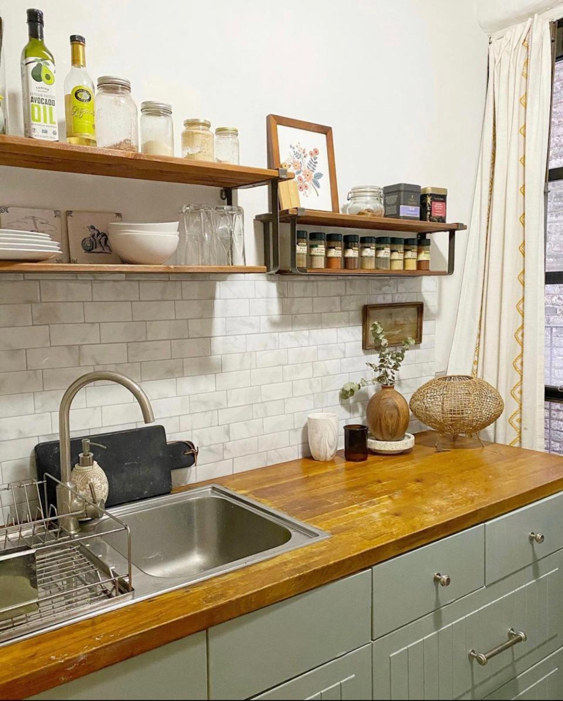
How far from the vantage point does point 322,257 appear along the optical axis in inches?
86.5

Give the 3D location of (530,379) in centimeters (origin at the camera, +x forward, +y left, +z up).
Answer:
(267, -103, -12)

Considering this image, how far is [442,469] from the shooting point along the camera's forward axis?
216 cm

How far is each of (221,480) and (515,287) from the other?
152cm

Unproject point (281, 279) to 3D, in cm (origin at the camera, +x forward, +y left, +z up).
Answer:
(224, 0, 25)

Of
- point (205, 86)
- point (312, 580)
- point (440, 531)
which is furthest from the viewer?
point (205, 86)

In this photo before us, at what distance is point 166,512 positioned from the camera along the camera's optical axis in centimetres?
185

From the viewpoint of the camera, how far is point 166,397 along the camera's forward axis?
1.98 metres

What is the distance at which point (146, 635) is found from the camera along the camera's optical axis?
1178 millimetres

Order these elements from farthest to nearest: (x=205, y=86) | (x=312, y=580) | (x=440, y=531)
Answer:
1. (x=205, y=86)
2. (x=440, y=531)
3. (x=312, y=580)

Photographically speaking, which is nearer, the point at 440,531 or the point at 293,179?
the point at 440,531

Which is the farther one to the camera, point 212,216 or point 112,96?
point 212,216

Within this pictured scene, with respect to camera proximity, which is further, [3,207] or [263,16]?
[263,16]

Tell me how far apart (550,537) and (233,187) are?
1.51m

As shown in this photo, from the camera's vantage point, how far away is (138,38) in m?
1.87

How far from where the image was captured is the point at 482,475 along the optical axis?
2100 millimetres

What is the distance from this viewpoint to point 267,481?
206 centimetres

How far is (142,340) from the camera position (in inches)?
75.7

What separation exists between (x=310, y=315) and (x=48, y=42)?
1.18m

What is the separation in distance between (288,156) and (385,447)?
1090 millimetres

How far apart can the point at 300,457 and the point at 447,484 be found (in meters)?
0.56

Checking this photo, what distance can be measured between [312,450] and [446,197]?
122cm

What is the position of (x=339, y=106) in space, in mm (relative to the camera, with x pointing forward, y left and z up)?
(2398, -218, 912)
